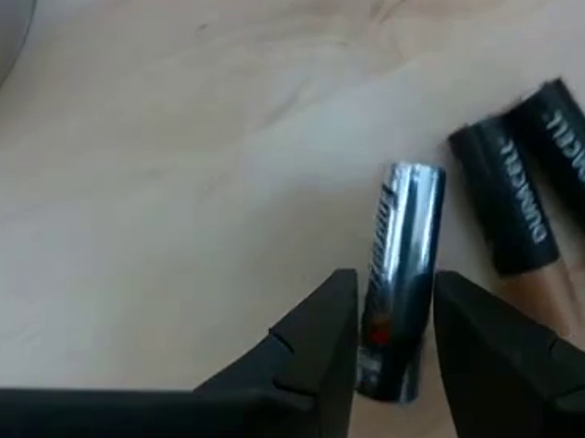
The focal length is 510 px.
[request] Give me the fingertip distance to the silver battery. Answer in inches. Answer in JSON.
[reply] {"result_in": 0.2}
